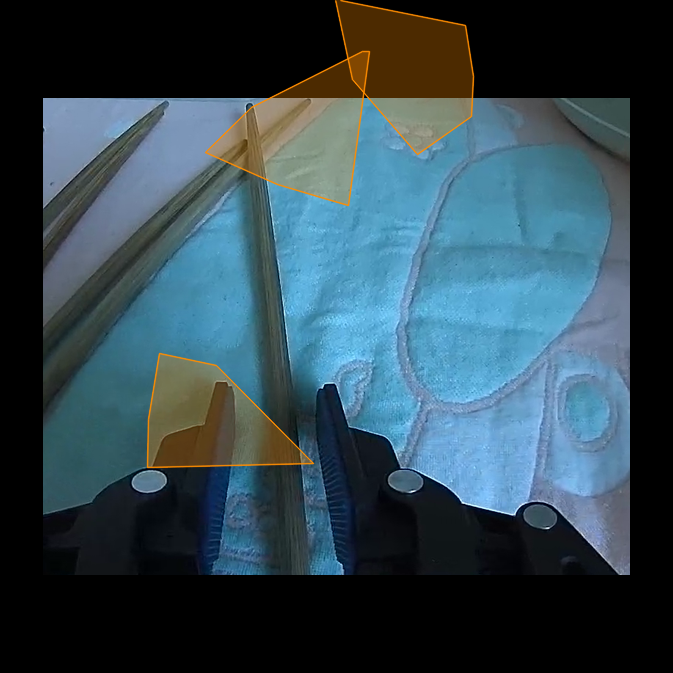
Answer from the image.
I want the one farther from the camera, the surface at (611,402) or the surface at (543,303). the surface at (543,303)
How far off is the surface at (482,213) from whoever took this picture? 19.2 cm
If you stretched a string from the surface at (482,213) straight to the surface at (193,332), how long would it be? 13.4 cm
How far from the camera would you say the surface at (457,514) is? 7.4 cm
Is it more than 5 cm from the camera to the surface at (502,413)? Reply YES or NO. YES
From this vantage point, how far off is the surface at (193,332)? 14.6 cm
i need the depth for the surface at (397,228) 18.2 cm
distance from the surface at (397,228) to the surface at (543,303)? 6.7 cm
